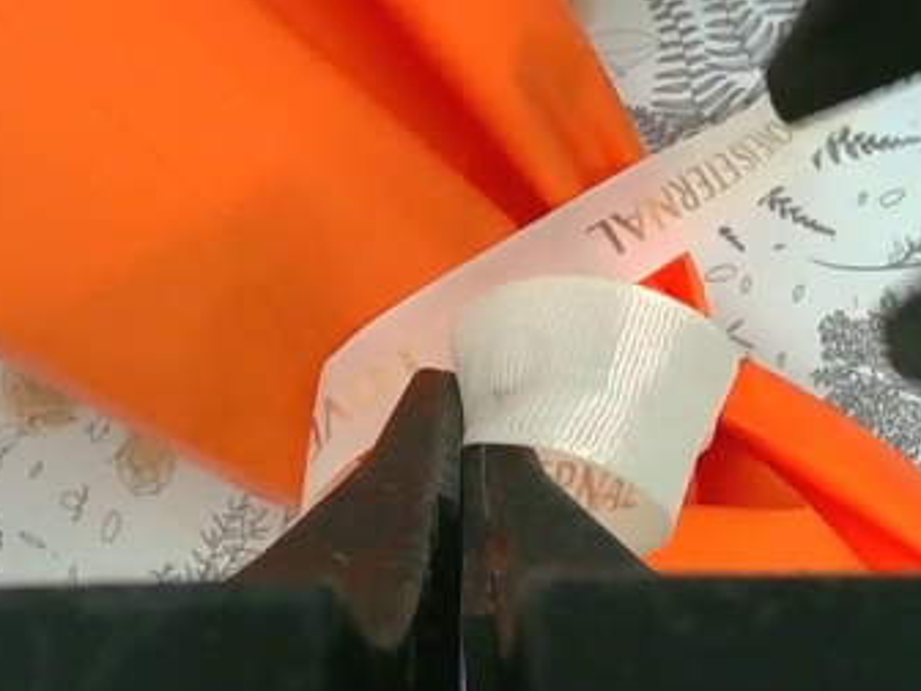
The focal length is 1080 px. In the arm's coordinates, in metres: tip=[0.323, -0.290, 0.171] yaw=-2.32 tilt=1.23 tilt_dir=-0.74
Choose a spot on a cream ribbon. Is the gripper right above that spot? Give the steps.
Cream ribbon: at (587, 374)
Going straight down, the gripper lands at: (461, 400)
Gap right in the picture: about 0.015 m
Gap up in the picture: about -0.004 m
Picture right, in the arm's axes = (cos(yaw), sin(yaw)) = (cos(-2.32), sin(-2.32)) = (-0.681, -0.732)
Picture up, in the arm's axes = (-sin(yaw), cos(yaw)) = (0.732, -0.681)
Move = gap right * picture right + gap up * picture up = 0.015 * (-0.681, -0.732) + (-0.004) * (0.732, -0.681) = (-0.013, -0.008) m
Target = tip + move = (0.323, -0.290) + (-0.013, -0.008) = (0.310, -0.298) m
Length of the move = sqrt((-0.013)^2 + (-0.008)^2) = 0.015 m
Lined up (within 0.02 m)? 0.015 < 0.02, so yes
